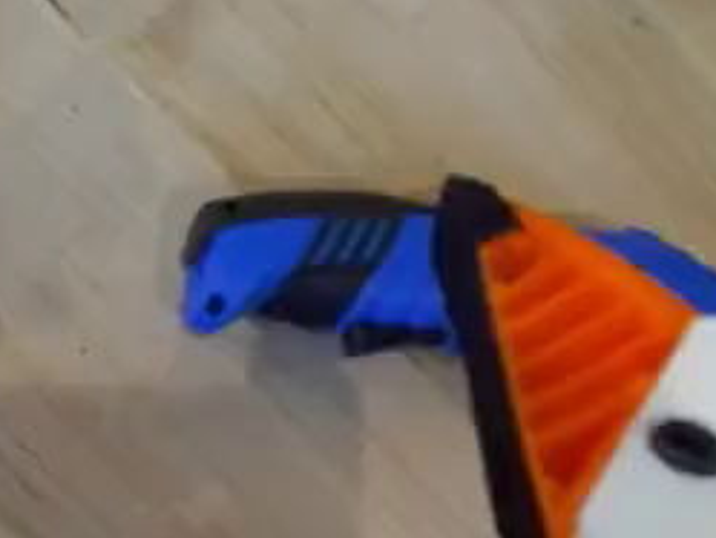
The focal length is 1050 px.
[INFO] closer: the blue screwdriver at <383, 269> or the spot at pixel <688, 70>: The blue screwdriver at <383, 269>
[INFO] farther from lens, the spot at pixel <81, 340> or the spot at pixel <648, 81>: The spot at pixel <648, 81>
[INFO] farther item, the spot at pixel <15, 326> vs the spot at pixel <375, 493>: The spot at pixel <375, 493>
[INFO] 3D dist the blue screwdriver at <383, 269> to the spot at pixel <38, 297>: 4in
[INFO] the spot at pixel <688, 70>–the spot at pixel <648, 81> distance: 1in
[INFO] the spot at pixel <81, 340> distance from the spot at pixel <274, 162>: 4in
